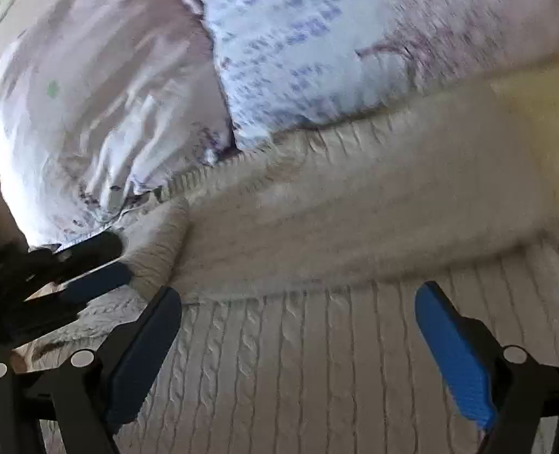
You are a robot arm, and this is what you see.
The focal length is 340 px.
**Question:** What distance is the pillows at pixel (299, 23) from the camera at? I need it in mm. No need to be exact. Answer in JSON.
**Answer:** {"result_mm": 258}

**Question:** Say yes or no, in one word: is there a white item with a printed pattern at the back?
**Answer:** Yes

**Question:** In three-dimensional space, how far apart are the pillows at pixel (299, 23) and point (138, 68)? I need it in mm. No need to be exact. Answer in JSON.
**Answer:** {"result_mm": 203}

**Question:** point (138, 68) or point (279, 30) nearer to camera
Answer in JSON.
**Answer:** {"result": "point (279, 30)"}

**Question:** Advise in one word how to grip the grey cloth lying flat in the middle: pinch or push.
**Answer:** Pinch

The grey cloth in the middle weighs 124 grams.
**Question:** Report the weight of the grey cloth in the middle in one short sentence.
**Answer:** The grey cloth weighs 124 grams.

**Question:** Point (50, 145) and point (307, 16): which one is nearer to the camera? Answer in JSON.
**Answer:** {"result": "point (307, 16)"}

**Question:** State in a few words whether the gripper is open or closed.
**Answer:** It is open

